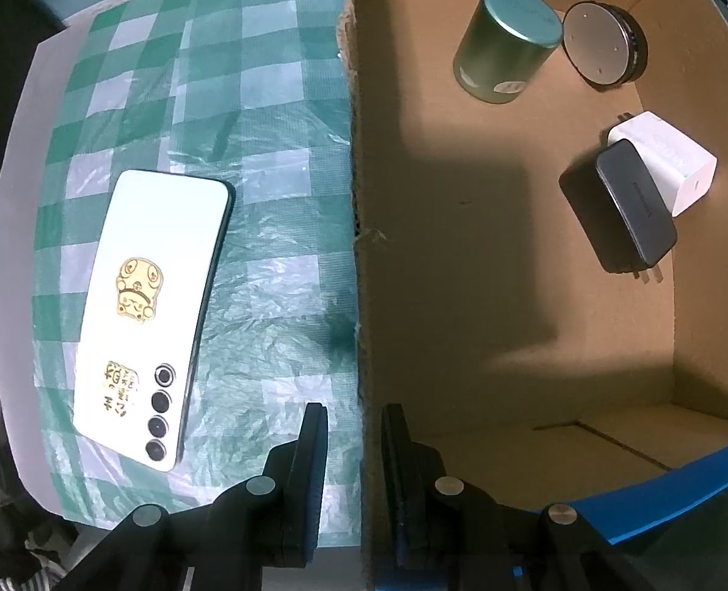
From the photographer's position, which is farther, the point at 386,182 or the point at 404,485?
the point at 386,182

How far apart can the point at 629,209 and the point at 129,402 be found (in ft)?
0.958

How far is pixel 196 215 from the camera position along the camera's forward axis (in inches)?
7.10

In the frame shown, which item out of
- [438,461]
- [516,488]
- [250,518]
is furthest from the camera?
[516,488]

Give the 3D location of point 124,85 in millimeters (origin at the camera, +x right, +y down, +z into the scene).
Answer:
(-159, -146, 186)

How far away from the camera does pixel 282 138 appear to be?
19.0 centimetres

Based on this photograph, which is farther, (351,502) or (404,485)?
(351,502)

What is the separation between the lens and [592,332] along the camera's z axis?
0.194m

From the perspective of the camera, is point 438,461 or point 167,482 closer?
point 438,461

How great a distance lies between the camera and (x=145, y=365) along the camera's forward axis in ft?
0.576

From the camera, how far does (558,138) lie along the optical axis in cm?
19.9

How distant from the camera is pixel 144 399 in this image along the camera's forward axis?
17.5 centimetres

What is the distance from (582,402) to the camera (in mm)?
192

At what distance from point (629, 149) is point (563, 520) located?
0.634ft

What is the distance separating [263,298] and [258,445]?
0.078 meters

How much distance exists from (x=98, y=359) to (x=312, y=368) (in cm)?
12.7

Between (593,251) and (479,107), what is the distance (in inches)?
4.34

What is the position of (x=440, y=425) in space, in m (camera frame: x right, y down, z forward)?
(0.041, 0.068, 0.186)

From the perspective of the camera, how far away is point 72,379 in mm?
178

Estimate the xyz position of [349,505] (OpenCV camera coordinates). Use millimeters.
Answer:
(-7, 115, 183)

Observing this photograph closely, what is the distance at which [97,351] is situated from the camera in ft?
0.571

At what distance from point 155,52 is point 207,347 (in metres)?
0.206

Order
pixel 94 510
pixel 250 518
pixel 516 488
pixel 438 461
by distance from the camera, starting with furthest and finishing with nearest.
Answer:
1. pixel 94 510
2. pixel 516 488
3. pixel 438 461
4. pixel 250 518
